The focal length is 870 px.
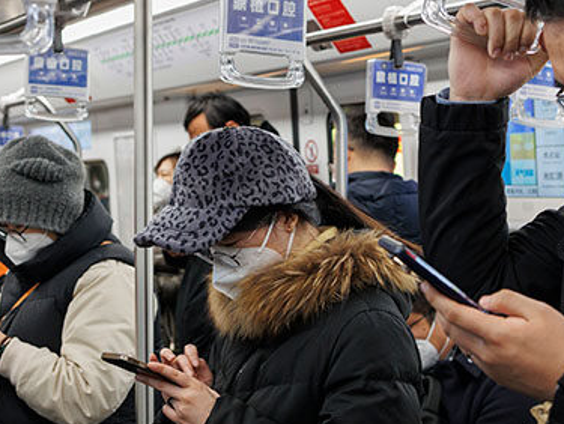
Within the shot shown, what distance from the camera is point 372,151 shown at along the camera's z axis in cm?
408

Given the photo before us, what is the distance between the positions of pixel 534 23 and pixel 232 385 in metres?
0.91

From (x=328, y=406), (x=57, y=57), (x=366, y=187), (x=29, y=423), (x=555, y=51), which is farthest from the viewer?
(x=366, y=187)

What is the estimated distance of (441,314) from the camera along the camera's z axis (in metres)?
1.21

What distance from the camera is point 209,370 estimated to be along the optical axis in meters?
1.95

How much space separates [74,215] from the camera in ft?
8.71

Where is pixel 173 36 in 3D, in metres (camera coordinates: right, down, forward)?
(-0.67, -1.08, 5.33)

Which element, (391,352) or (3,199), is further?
(3,199)

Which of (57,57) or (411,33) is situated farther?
(411,33)

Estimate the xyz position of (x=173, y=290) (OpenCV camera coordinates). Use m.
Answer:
(-0.45, 0.33, 3.57)

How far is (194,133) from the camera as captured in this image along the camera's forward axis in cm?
368

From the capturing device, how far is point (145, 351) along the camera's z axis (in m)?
2.27

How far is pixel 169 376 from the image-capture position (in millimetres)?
1771

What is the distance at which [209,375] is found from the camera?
193 cm

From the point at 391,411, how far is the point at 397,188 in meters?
2.46

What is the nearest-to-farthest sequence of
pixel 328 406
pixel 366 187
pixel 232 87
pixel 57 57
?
pixel 328 406 < pixel 57 57 < pixel 366 187 < pixel 232 87

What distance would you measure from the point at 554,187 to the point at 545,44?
8.64 feet

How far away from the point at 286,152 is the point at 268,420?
1.97 feet

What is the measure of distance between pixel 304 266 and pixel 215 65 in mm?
3713

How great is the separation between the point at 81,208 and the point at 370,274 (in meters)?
1.23

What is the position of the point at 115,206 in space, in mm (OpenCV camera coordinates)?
(-1360, -43, 7021)

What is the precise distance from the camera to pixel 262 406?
1.72 m

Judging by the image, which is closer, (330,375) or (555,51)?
(555,51)
